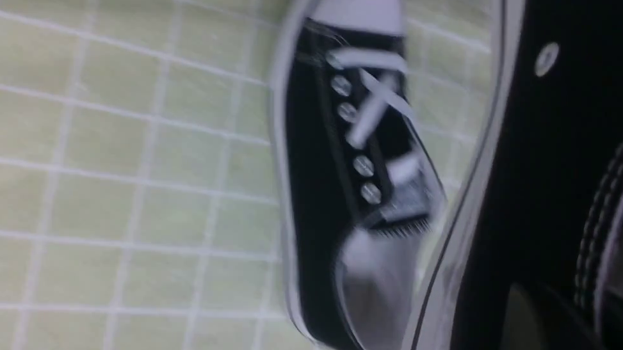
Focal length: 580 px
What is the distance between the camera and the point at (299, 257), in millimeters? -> Depth: 360mm.
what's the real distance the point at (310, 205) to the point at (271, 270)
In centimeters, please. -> Just about 7.2cm.
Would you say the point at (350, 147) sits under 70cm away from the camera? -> yes
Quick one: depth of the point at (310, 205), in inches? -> That's 13.8in.
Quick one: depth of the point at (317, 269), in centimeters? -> Close to 35.2cm.
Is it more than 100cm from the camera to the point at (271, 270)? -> no
